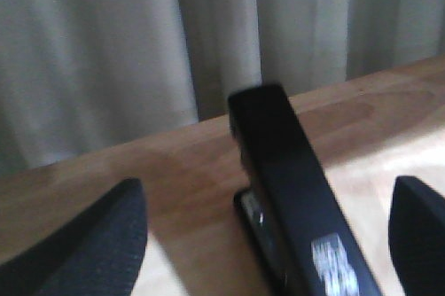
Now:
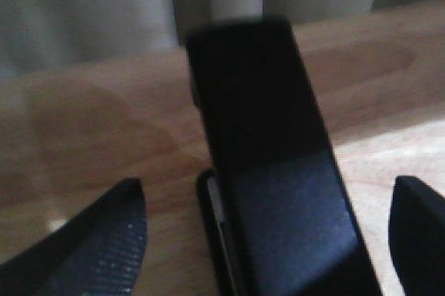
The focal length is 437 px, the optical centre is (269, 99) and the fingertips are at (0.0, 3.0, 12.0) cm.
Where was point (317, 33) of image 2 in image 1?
[303, 100]
